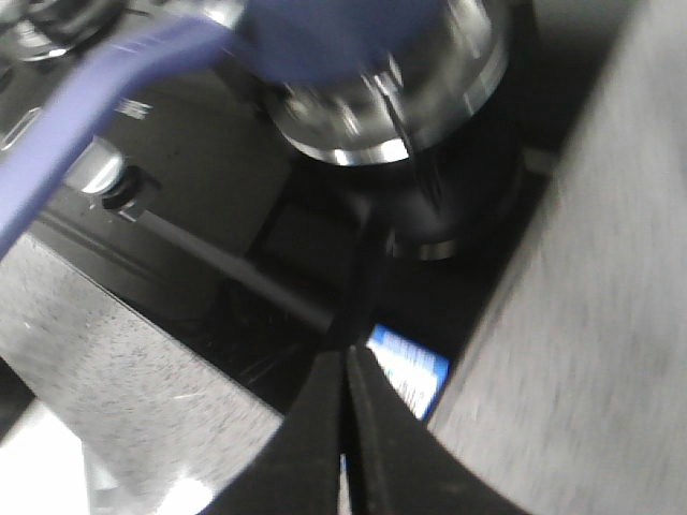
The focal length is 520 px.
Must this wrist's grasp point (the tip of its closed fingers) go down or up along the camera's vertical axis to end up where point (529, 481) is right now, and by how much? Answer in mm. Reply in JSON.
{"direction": "down", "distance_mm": 71}

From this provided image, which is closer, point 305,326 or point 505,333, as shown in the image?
point 505,333

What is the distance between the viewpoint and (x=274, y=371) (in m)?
0.30

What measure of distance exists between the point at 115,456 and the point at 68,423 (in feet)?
0.17

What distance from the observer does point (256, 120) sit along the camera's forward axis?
16.00 inches

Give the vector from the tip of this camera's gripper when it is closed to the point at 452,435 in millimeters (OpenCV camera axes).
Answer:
(49, 59, 136)

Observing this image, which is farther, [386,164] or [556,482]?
[386,164]

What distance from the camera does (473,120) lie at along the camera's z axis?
12.89 inches

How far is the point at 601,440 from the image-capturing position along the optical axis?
229 mm

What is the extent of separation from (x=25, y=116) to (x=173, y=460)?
419mm

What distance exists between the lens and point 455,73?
33.6 centimetres

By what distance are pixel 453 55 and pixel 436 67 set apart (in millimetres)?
16

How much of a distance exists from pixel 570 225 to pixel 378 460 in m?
0.24

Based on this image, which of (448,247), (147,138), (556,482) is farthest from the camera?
(147,138)

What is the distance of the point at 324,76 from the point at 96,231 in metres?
0.24

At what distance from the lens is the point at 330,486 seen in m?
0.07

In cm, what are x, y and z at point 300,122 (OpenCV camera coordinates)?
(-3.4, -8.7, 37.1)

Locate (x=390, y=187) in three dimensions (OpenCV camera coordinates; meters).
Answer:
(0.027, -0.037, 0.330)

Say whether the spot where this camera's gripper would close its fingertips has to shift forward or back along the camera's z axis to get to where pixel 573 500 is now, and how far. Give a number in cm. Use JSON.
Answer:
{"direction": "forward", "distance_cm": 10.5}

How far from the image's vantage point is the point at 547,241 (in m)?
0.28

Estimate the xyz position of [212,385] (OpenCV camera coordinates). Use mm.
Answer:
(-81, 83, 316)

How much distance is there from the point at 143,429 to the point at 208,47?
0.23 metres

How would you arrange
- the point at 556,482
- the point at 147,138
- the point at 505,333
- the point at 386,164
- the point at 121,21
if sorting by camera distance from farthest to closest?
the point at 121,21 → the point at 147,138 → the point at 386,164 → the point at 505,333 → the point at 556,482

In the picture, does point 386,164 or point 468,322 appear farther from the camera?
point 386,164

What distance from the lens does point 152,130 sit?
0.45 metres

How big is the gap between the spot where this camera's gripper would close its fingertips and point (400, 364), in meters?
0.16

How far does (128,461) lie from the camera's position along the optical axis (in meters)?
0.32
